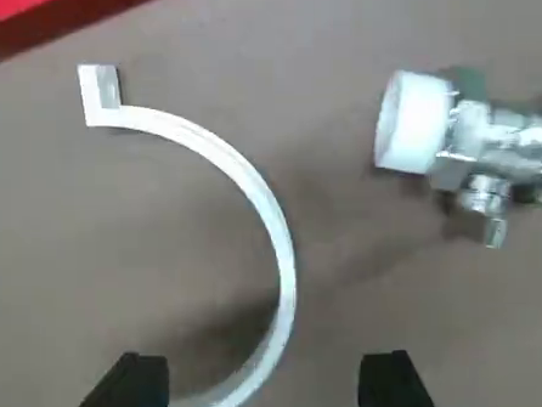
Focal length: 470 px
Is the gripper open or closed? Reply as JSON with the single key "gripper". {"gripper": "open"}
How far does the spot at pixel <442, 216> lie from the point of view of this shot, in cm? Round it. Don't use digits. twenty-three centimetres
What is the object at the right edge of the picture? A silver metal fitting with a white cap
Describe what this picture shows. A white curved piece with a squared end and a shiny metal fitting with a white cap lie on a plain brownish-grey surface, with two dark gripper fingertips at the bottom edge and a bit of red in the top left corner.
Based on this photo, what's the distance between the white C-shaped drain pipe clamp at <281, 236> and the stubby silver fitting at <508, 151>, in cm? Round it. Don't use digits. ten centimetres
How much more distant than the stubby silver fitting at <508, 151> is the white C-shaped drain pipe clamp at <281, 236>, in cm? Round it. Don't use digits. four centimetres
